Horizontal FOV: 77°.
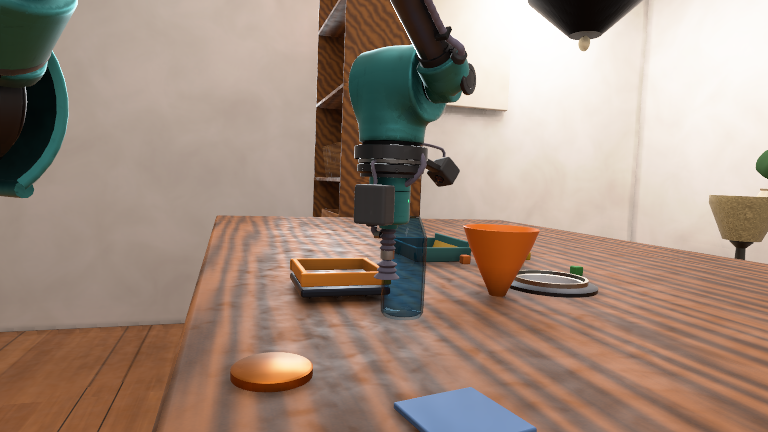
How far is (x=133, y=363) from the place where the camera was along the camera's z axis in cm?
233.7

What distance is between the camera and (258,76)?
9.855 ft

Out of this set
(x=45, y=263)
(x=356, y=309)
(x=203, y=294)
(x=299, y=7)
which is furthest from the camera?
(x=299, y=7)

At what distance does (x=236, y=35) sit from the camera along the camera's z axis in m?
2.946

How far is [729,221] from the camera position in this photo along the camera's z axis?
7.802 ft

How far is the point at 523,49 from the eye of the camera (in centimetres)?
354.9

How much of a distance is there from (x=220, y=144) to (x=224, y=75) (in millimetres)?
417

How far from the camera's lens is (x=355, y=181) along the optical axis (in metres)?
2.135

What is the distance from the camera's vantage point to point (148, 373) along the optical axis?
2.228m

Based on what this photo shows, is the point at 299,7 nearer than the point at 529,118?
Yes

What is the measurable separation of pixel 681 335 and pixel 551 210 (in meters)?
3.323

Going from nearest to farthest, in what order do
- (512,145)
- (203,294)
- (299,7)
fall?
(203,294)
(299,7)
(512,145)

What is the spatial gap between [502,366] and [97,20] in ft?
10.193

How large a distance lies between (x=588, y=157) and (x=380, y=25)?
236.5cm

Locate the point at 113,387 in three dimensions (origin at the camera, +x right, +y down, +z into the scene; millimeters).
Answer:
(-1154, 731, 2070)

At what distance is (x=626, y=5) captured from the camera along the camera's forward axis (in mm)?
2377

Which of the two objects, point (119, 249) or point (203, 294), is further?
point (119, 249)

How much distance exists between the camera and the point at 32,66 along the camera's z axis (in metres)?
0.323

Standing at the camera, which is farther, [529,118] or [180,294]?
[529,118]

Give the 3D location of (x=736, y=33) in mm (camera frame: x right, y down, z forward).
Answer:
(2311, -1196, 3182)

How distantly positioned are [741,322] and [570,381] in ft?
1.209

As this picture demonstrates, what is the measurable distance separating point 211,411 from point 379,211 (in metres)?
0.202

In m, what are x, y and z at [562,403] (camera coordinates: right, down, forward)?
(0.135, 0.142, 0.367)
